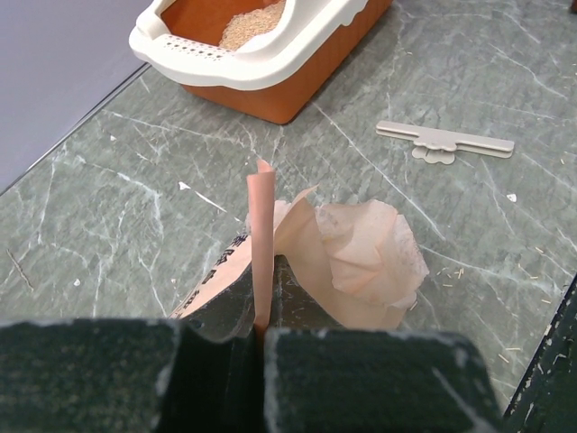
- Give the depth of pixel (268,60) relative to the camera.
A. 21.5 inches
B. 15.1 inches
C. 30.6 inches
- B. 15.1 inches
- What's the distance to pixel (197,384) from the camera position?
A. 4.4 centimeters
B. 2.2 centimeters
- A. 4.4 centimeters
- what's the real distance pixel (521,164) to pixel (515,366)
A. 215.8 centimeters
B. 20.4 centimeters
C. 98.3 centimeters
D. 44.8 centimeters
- B. 20.4 centimeters
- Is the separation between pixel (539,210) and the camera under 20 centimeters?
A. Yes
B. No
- B. No
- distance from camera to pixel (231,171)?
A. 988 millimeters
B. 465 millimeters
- B. 465 millimeters
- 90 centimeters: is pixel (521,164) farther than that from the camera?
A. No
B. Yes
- A. No
